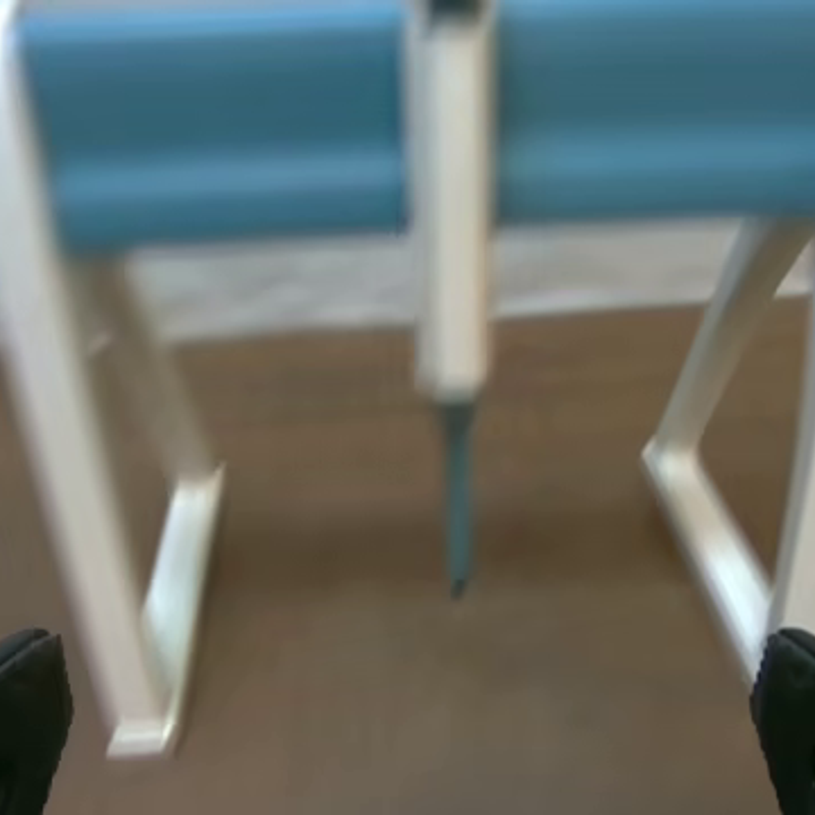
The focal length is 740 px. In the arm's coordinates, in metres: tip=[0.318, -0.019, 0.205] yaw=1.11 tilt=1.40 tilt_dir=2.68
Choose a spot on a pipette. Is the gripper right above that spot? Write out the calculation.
Pipette: pixel (451, 295)
Going straight down, the gripper lands: below the image
Gap right in the image ~ 0.009 m
Gap up in the image ~ 0.143 m
Image right, in the arm's axes = (cos(yaw), sin(yaw)) = (cos(1.11), sin(1.11)) = (0.445, 0.896)
Image up, in the arm's axes = (-sin(yaw), cos(yaw)) = (-0.896, 0.445)
Move = gap right * image right + gap up * image up = 0.009 * (0.445, 0.896) + 0.143 * (-0.896, 0.445) = (-0.124, 0.072) m
Target = tip + move = (0.318, -0.019) + (-0.124, 0.072) = (0.194, 0.053) m
Length of the move = sqrt((-0.124)**2 + 0.072**2) = 0.143 m
Lined up (within 0.02 m)? 0.143 >= 0.02, so no
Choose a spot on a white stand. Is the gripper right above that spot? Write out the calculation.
White stand: pixel (438, 114)
Going straight down, the gripper lands: below the image
Gap right in the image ~ 0.005 m
Gap up in the image ~ 0.162 m
Image right, in the arm's axes = (cos(yaw), sin(yaw)) = (cos(1.11), sin(1.11)) = (0.445, 0.896)
Image up, in the arm's axes = (-sin(yaw), cos(yaw)) = (-0.896, 0.445)
Move = gap right * image right + gap up * image up = 0.005 * (0.445, 0.896) + 0.162 * (-0.896, 0.445) = (-0.143, 0.077) m
Target = tip + move = (0.318, -0.019) + (-0.143, 0.077) = (0.175, 0.058) m
Length of the move = sqrt((-0.143)**2 + 0.077**2) = 0.162 m
Lined up (within 0.02 m)? 0.162 >= 0.02, so no
